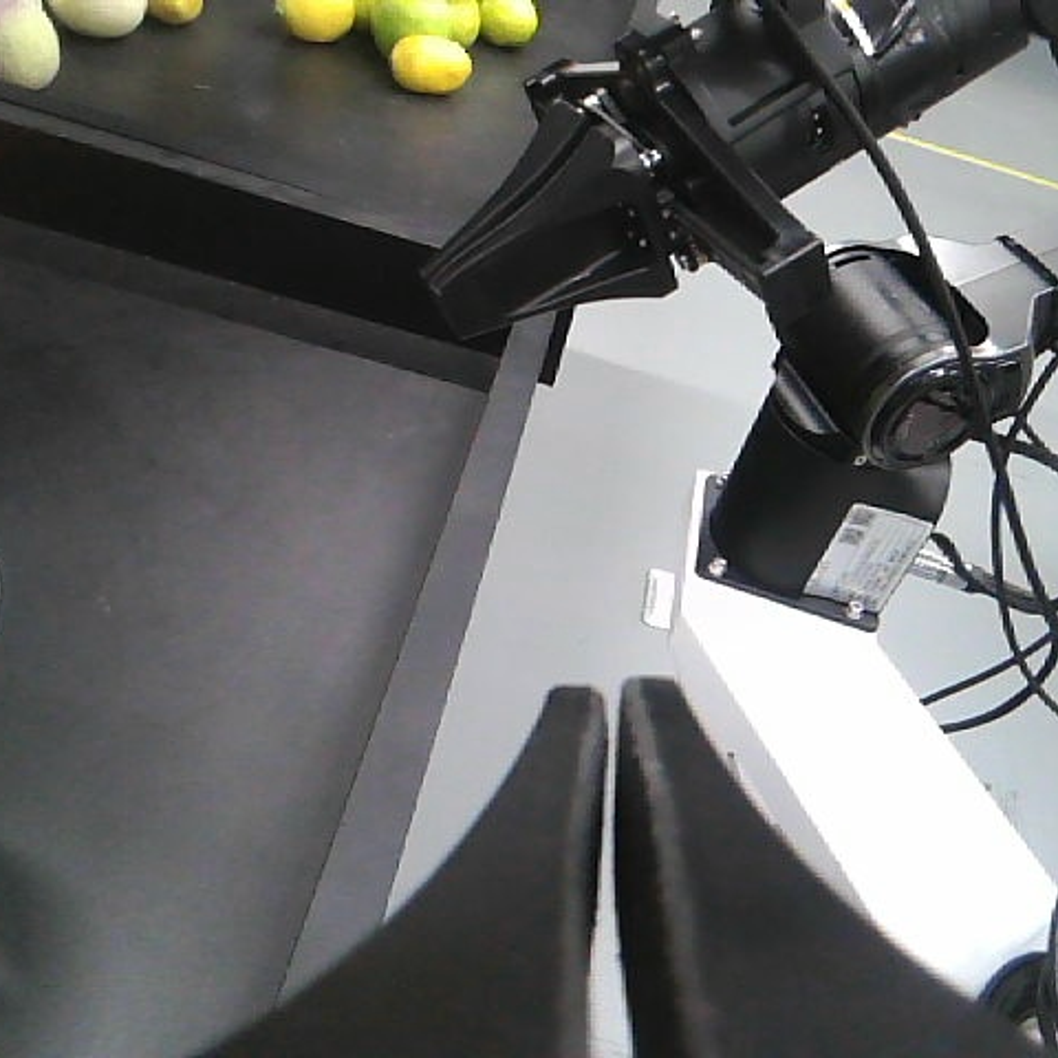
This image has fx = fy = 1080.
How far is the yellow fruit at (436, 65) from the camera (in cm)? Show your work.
Physical size ≈ 7.6 cm
Edges: (391, 65), (470, 65)
Size in pixels = 470 - 391 = 79 px
Depth = focal length * physical size / size in pixels = 1080 * 7.6 / 79 = 103.9 cm
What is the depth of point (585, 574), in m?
1.655
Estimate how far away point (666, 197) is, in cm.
34.3
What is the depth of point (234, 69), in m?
0.994
